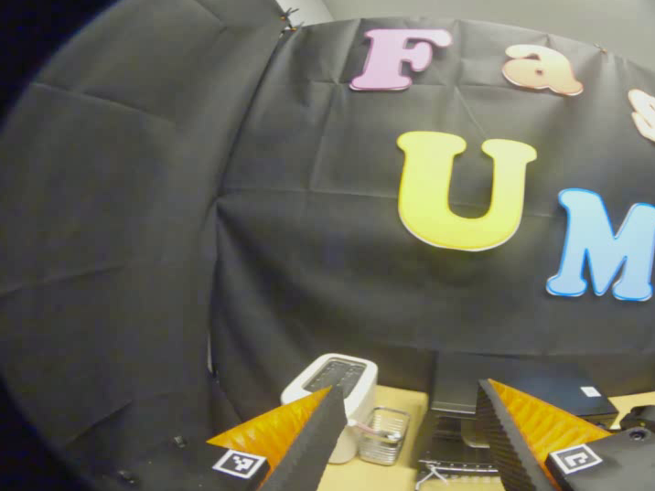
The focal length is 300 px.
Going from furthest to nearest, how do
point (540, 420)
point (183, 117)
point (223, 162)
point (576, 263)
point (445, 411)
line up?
point (223, 162) > point (183, 117) > point (576, 263) > point (445, 411) > point (540, 420)

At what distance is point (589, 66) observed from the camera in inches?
18.06

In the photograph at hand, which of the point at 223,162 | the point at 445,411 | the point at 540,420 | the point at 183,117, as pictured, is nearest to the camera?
the point at 540,420

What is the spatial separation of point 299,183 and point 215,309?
497 millimetres

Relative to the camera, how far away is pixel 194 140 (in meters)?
0.694

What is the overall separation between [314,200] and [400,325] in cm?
43.7

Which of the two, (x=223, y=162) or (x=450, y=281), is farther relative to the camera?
(x=223, y=162)

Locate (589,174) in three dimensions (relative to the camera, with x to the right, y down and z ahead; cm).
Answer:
(65.0, -22.8, 50.5)

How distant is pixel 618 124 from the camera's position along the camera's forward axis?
442 mm

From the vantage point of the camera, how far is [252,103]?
0.856 m

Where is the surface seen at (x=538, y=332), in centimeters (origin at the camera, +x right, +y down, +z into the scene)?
(51.4, 25.1, 56.0)

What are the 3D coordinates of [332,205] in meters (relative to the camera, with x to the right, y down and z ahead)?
(0.011, -0.120, 0.766)

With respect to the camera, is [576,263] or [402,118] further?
[402,118]

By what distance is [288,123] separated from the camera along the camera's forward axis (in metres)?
0.819

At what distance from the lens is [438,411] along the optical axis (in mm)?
349

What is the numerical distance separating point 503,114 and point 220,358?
1198mm

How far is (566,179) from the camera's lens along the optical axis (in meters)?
0.536

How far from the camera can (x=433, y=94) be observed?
685 mm

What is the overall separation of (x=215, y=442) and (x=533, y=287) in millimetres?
727

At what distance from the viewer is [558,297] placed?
54.0 cm

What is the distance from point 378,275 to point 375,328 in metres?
0.161

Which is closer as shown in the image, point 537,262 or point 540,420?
point 540,420

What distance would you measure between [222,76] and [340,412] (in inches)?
37.76
